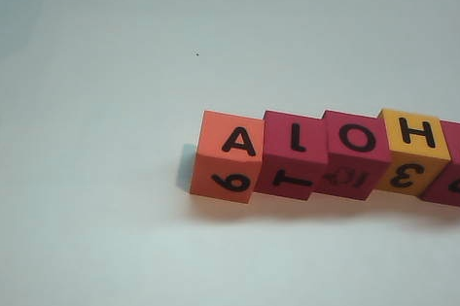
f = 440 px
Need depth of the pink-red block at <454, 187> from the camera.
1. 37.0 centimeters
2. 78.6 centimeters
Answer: 1
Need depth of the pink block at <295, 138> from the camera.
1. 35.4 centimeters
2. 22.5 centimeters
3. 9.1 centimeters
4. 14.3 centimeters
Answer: 1
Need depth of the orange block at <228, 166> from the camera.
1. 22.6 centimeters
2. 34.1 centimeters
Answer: 2
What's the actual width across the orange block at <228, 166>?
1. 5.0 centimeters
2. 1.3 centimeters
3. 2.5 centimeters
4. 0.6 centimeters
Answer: 1
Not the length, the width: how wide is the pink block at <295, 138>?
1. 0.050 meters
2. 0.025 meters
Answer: 1
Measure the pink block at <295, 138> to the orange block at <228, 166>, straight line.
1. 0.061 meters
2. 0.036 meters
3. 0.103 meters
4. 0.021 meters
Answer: 1
